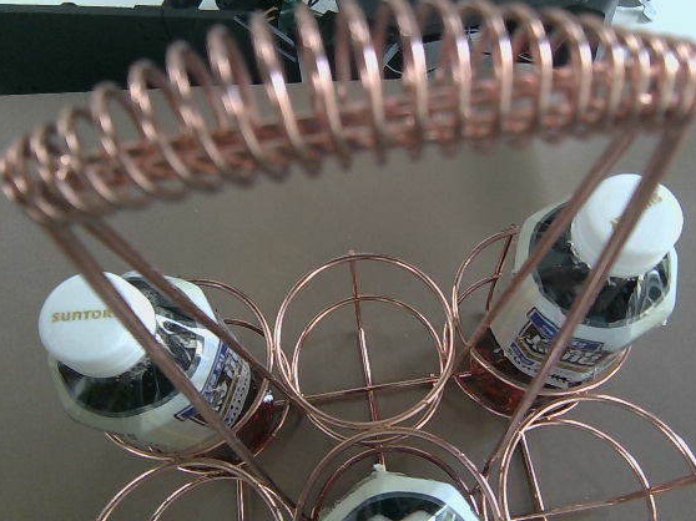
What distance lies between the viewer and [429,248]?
1.385 feet

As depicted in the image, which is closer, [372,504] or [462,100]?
[462,100]

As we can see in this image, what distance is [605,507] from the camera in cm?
33.9

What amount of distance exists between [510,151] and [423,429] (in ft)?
0.747

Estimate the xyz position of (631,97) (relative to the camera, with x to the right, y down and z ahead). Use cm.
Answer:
(3.6, -2.1, 7.3)

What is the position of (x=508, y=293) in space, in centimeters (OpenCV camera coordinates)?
(5.2, 1.1, 18.7)

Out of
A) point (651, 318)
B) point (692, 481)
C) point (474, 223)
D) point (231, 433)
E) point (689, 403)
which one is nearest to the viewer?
point (231, 433)

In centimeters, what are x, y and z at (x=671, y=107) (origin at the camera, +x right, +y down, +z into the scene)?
(4.2, -2.0, 7.4)

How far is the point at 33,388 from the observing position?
1.291 ft

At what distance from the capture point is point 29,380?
396 mm

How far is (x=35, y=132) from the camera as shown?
0.072m

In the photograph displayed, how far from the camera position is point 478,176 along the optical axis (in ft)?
1.465

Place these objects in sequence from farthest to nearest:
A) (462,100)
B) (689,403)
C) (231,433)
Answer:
(689,403), (231,433), (462,100)

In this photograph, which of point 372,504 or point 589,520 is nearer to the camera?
point 372,504

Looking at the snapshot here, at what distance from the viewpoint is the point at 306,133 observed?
71 mm

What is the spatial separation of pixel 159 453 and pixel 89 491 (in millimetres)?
142

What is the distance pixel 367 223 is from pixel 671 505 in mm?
265

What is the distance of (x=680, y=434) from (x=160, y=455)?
305mm

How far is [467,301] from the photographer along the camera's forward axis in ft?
1.315

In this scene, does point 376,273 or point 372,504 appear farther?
point 376,273

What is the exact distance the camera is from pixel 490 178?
1.460 ft

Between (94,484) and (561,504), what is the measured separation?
0.284 meters

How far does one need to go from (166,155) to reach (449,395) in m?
0.330
